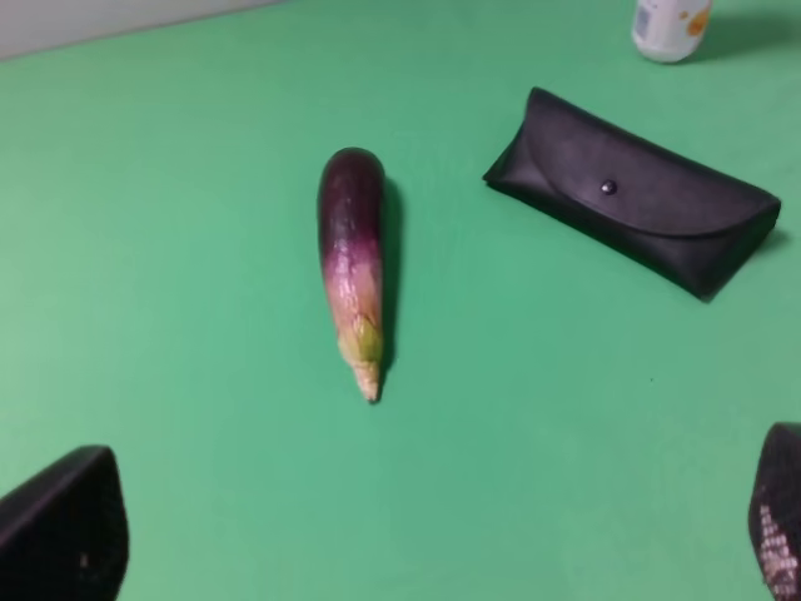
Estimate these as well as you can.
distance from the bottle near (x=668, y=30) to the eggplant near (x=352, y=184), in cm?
24.3 centimeters
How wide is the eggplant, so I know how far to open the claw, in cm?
3.3 centimeters
